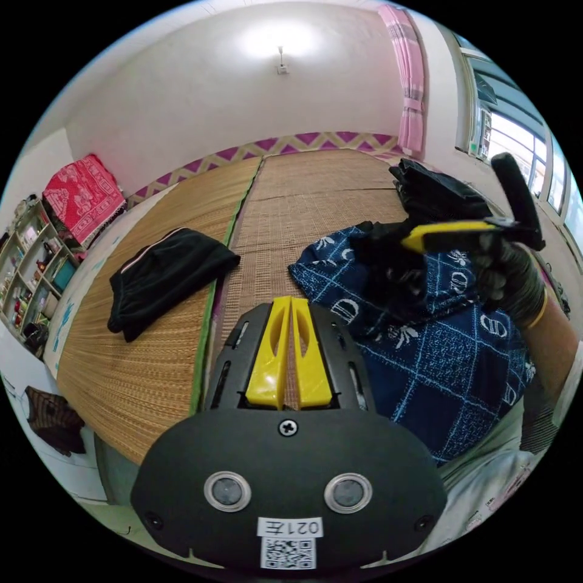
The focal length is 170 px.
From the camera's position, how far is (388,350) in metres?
0.238

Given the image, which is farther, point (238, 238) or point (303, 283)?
point (238, 238)

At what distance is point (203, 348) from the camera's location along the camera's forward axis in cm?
27.3

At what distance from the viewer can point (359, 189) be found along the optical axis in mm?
618

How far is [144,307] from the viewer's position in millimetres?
306

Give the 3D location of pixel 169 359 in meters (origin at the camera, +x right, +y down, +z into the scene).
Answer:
(-0.241, 0.121, 0.265)

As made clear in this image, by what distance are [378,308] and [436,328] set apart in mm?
120

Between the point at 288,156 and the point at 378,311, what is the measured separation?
1.609m

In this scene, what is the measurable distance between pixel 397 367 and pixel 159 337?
17.95 inches

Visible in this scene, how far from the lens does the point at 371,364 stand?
0.230 meters

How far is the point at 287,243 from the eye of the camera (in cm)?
42.9

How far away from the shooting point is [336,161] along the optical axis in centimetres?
96.3

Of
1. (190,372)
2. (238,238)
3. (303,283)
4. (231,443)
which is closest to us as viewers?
(231,443)

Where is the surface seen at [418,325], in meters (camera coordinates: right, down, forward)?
(0.221, 0.052, 0.252)

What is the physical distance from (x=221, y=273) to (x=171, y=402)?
11.32 inches

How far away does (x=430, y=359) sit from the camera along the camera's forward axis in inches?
8.36

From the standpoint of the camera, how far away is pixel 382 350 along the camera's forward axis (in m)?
0.240

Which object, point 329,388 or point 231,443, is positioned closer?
point 231,443

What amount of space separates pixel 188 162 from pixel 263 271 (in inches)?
80.94

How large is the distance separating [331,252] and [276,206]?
1.088ft

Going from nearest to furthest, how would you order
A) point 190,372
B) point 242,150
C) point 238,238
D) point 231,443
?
1. point 231,443
2. point 190,372
3. point 238,238
4. point 242,150

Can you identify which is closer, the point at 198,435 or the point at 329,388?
the point at 198,435

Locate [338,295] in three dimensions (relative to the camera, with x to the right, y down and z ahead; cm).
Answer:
(8.5, -0.2, 31.6)
